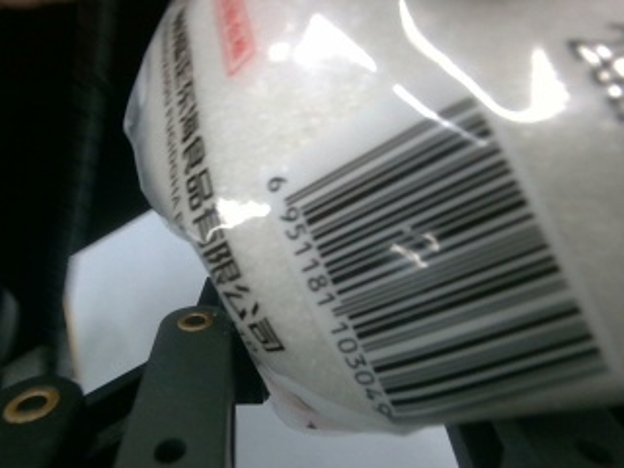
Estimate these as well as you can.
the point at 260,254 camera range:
61 millimetres
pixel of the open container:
Open container not found
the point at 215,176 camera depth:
62 millimetres
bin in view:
False
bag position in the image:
422,213
